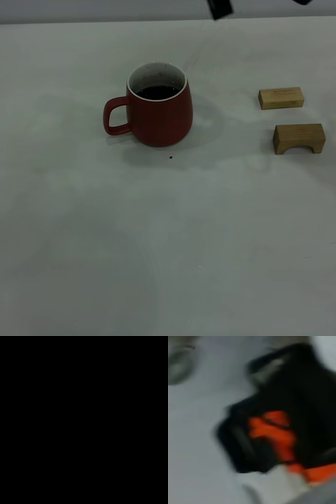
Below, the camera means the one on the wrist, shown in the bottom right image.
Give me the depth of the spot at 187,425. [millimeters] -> 3098 mm
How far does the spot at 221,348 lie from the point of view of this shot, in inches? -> 108.0 in
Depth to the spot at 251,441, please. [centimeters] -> 235.7 cm
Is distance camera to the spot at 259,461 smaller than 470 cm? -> yes
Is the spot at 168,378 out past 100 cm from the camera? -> yes
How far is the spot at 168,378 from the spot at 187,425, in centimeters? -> 66.4 cm
